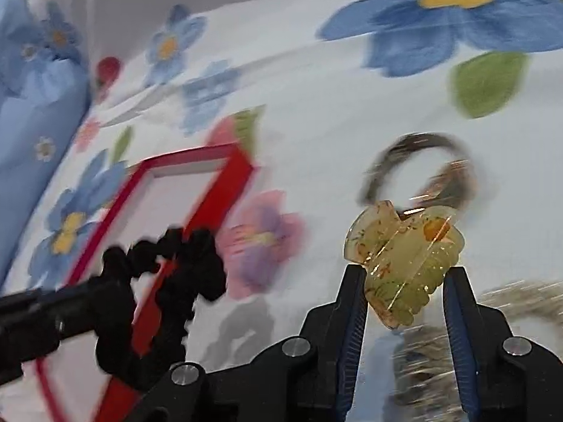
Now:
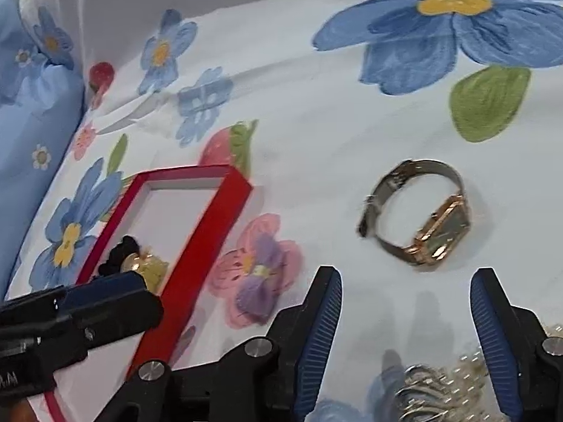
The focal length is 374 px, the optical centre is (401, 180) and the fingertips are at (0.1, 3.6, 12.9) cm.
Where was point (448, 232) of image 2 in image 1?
[450, 198]
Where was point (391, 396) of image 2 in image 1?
[391, 359]
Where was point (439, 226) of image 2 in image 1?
[440, 190]
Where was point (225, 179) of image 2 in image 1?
[228, 161]
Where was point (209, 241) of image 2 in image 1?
[211, 219]
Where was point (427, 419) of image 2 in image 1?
[428, 381]
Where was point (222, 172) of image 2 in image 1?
[226, 153]
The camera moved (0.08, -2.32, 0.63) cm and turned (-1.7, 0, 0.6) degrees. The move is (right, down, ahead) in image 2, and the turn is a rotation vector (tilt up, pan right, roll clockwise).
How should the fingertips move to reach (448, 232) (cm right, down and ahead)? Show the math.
In image 1: (450, 198)
Lens distortion: small
Without the rotation = (450, 198) rotated by (1.7, 0, -0.6) degrees = (450, 186)
Shift in y = 186 - 232 = -46 px
Pixels from centre = 186 - 180 = 6 px
Depth = (focal length · move down - pixels from centre · move ahead) / shift = (374 · (-2.32) - 6 · 0.63) / (-46) = (-867.68 - 3.78) / (-46) = -871.46 / (-46) = 18.9 cm
Right of the camera = (x - centre x) · depth / focal length = (448 - 401) · 18.9 / 374 = 2.4 cm
Down from the camera = (y - centre y) · depth / focal length = (232 - 180) · 18.9 / 374 = 2.6 cm
From the fingertips = (right, down, depth) - fingertips = (2.4, 2.6, 18.9) - (0.1, 3.6, 12.9) = (2.3, -1.0, 6.0) cm
Between the fingers? no
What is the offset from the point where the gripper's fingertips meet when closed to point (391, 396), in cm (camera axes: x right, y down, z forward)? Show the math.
In image 1: (391, 359)
Lens distortion: too large to triangulate
Estimated depth ≈ 15.1 cm
Right of the camera ≈ -0.5 cm
Down from the camera ≈ 10.0 cm
From the fingertips = (right, down, depth) - fingertips = (-0.5, 10.0, 15.1) - (0.1, 3.6, 12.9) = (-0.6, 6.4, 2.2) cm
Between the fingers? no
